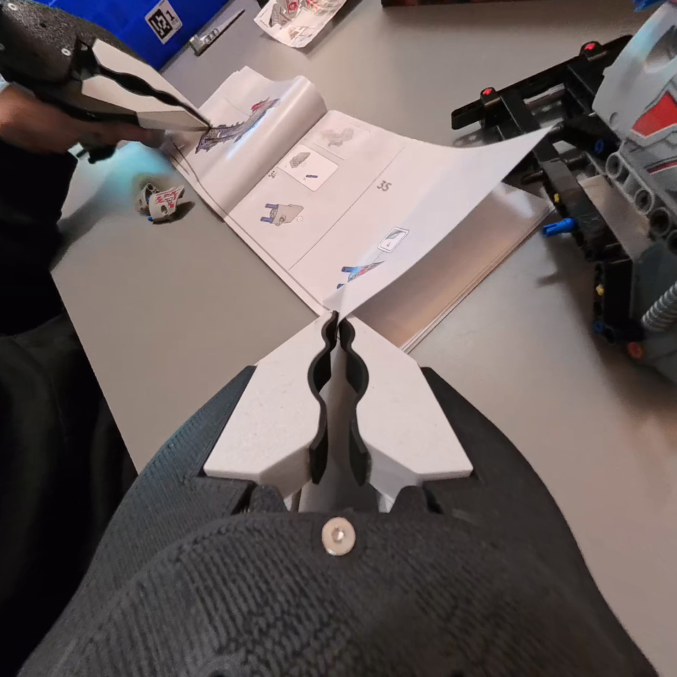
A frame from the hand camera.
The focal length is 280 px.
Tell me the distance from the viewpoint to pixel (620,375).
Estimated at 4.5 inches.
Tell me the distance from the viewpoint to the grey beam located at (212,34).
Estimated at 15.1 inches.
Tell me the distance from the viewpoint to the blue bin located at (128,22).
Estimated at 15.0 inches.
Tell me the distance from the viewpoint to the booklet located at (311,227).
Estimated at 8.0 inches.
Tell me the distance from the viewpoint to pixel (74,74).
Estimated at 9.9 inches.
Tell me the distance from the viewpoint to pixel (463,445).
Estimated at 2.7 inches.
